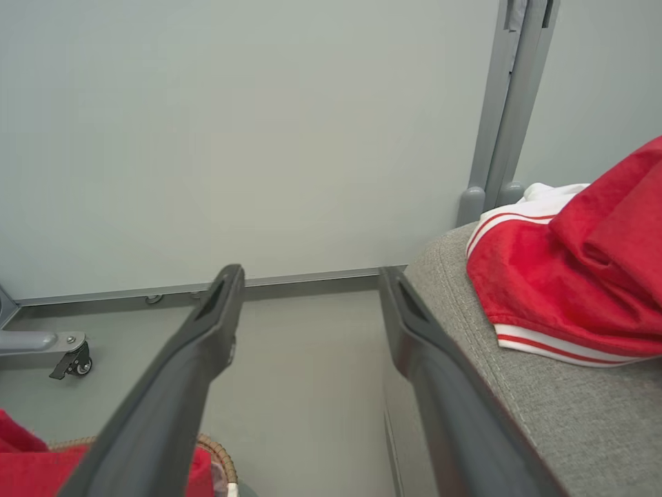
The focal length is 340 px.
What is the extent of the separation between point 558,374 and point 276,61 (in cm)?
45.8

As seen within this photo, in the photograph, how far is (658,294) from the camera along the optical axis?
0.549 feet

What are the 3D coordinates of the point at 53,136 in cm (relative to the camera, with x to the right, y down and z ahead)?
(-42.8, -17.4, 47.3)

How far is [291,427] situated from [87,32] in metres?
0.62

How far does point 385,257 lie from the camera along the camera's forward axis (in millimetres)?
672

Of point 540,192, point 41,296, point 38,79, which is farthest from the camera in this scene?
point 41,296

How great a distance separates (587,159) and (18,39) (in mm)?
864

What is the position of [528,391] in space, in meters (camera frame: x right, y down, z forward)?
(0.113, 0.082, 0.202)

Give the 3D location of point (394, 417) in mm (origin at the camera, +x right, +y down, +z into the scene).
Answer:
(64, 174, 352)

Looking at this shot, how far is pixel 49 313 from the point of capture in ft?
2.41

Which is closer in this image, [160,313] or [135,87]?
[135,87]

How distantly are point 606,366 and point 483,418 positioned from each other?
0.18 meters

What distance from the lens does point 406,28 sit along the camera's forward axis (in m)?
0.45

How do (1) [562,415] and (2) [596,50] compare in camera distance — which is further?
(2) [596,50]

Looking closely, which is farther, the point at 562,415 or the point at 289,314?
the point at 289,314

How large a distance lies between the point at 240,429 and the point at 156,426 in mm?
529

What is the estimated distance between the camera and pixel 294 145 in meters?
0.52

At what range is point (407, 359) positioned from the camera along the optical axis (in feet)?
0.28

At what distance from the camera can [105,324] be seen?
0.70m

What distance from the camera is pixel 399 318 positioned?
89 mm

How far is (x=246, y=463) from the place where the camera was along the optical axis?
471 mm

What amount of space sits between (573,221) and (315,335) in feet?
1.62

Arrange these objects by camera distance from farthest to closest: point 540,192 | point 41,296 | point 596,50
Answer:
point 41,296, point 596,50, point 540,192
